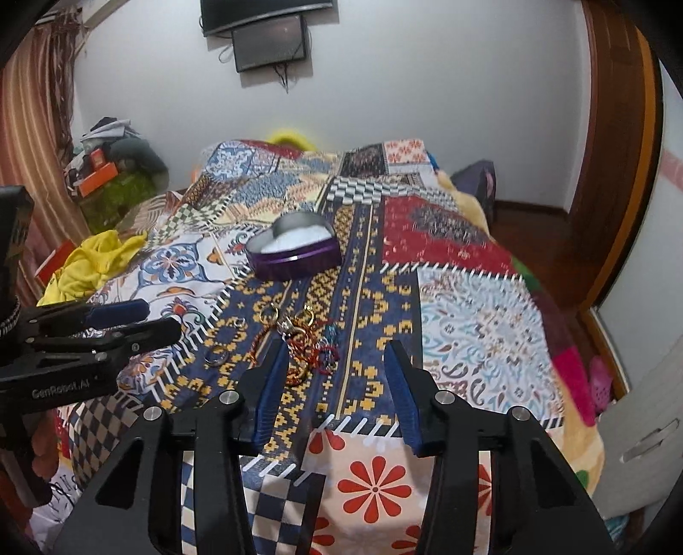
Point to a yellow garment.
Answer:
[94,261]

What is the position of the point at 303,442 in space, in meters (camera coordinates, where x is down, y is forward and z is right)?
(0.094, 0.134, -0.017)

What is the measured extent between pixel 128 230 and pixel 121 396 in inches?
44.40

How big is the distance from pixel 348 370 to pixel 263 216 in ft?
0.911

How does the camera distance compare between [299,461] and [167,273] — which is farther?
[167,273]

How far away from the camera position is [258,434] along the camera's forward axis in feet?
0.199

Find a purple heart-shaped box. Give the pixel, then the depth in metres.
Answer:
(295, 252), 0.249 metres

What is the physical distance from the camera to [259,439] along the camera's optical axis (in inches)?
2.38

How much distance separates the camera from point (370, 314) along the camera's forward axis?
208mm

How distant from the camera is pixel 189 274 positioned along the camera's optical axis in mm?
284

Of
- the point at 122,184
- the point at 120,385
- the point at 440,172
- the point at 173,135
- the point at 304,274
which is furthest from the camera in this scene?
the point at 173,135

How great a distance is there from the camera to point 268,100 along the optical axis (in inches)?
46.93

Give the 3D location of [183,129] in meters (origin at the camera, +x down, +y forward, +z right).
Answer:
(-0.979, 1.273, -0.955)

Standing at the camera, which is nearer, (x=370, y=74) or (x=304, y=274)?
(x=304, y=274)

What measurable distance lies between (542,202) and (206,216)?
210.3cm

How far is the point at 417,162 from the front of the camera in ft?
2.240

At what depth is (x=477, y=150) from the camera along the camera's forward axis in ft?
4.216

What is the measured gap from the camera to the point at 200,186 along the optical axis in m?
0.587

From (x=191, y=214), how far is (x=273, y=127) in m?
1.049
